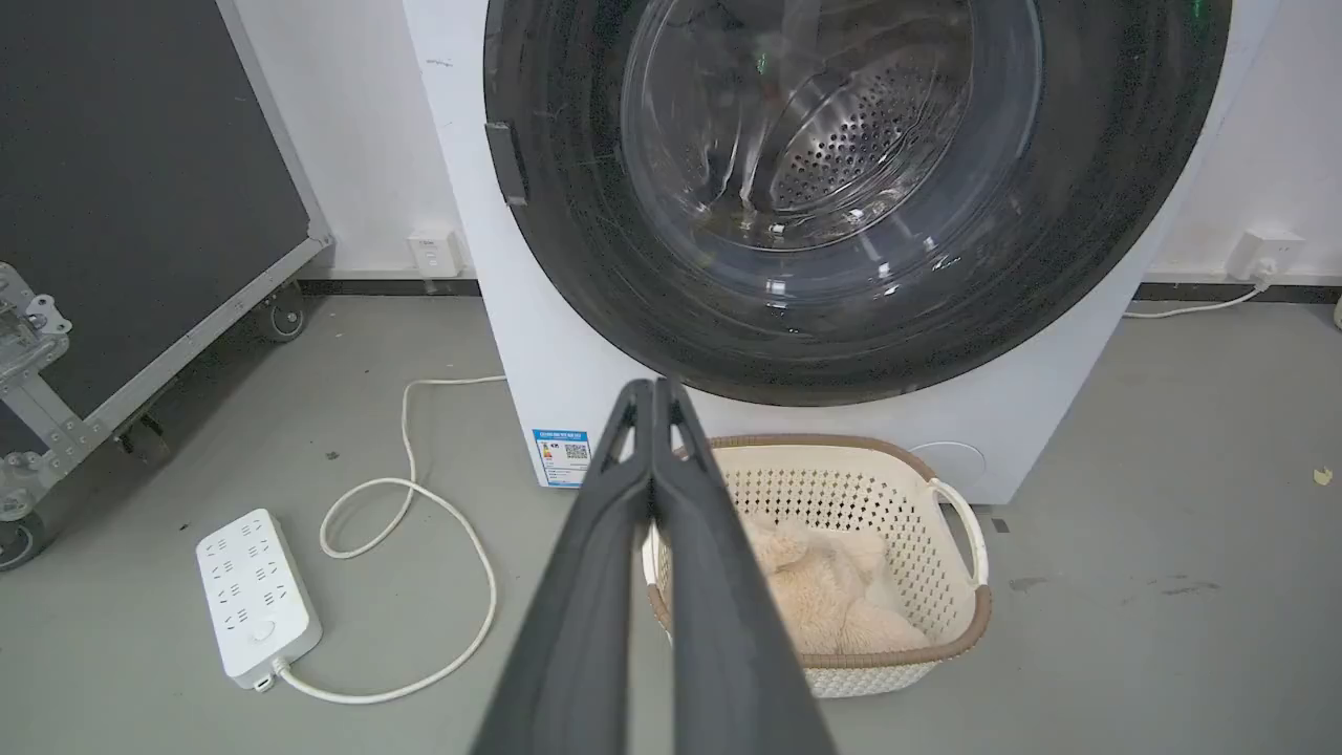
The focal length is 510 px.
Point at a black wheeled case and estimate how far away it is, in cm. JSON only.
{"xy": [136, 189], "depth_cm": 71.5}
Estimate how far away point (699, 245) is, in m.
0.481
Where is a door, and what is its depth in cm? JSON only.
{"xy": [588, 209], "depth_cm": 42.3}
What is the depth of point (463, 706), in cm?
52.0
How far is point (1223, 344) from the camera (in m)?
0.900
